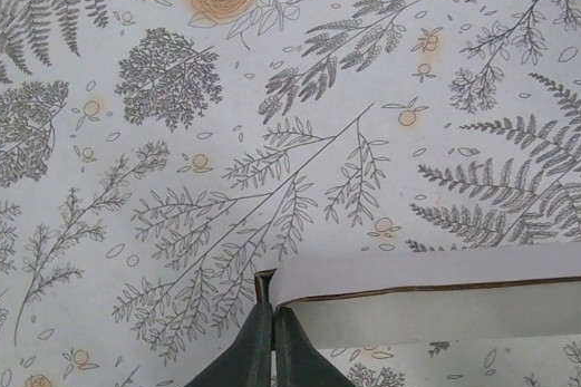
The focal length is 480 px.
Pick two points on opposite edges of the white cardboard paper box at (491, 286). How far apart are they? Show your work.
Actual size ≈ 2.8 cm
Edge pixels: (489, 249), (494, 338)
Size in pixels = sqrt((494 - 489)^2 + (338 - 249)^2) = 89 px
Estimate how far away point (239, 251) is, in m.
0.24
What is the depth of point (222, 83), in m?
0.26
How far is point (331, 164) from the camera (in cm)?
24.1
